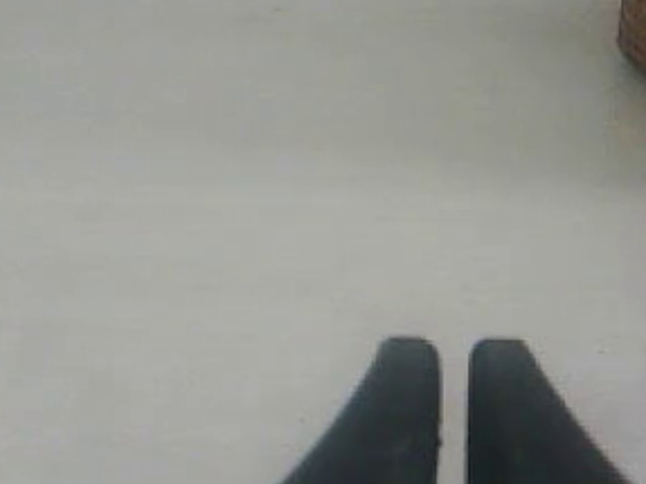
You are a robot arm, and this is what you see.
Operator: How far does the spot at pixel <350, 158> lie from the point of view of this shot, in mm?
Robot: 497 mm
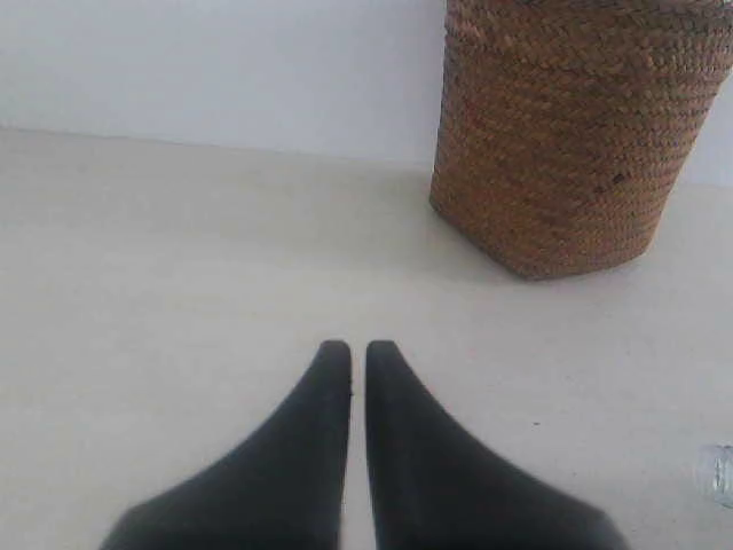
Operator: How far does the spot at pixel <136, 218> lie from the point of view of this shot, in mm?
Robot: 509 mm
